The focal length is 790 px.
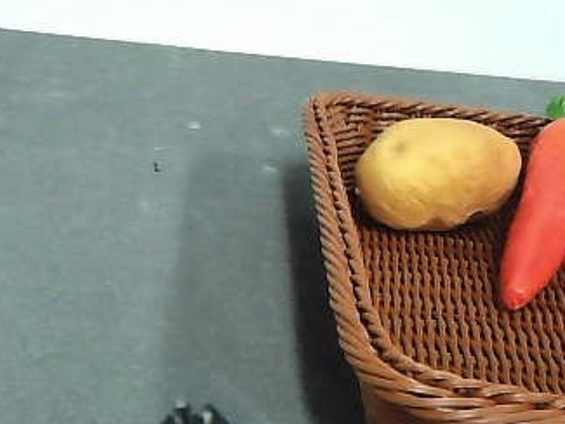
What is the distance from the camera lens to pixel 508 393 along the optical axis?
0.808 feet

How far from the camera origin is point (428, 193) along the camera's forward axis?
42.2cm

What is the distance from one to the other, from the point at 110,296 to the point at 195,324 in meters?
0.042

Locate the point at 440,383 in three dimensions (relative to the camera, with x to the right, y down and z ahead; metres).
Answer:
(0.049, 0.053, 0.249)

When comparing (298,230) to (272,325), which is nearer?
(272,325)

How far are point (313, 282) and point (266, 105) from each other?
9.84 inches

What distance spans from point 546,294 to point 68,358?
24.2 centimetres

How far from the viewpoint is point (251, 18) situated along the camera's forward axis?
704 mm

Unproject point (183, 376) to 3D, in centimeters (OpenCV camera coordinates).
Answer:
(-4.0, 6.7, 31.7)

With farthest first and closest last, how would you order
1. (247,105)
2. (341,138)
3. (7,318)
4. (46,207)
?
(247,105) > (341,138) > (46,207) > (7,318)

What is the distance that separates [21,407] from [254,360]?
0.329 feet

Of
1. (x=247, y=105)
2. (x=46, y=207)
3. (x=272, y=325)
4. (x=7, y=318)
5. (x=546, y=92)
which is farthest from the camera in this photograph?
(x=546, y=92)

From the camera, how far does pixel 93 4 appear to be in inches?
26.69

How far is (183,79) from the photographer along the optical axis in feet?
2.095

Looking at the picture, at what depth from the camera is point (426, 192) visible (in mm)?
421

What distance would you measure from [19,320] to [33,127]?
212 mm

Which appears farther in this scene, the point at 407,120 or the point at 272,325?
the point at 407,120

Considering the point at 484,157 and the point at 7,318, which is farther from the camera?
the point at 484,157

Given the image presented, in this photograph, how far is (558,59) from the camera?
76.7 centimetres

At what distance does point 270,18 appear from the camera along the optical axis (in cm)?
70.7

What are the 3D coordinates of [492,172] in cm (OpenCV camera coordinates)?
(10.9, -2.0, 43.4)

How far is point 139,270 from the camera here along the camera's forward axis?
379 millimetres

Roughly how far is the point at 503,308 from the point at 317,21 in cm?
39.2
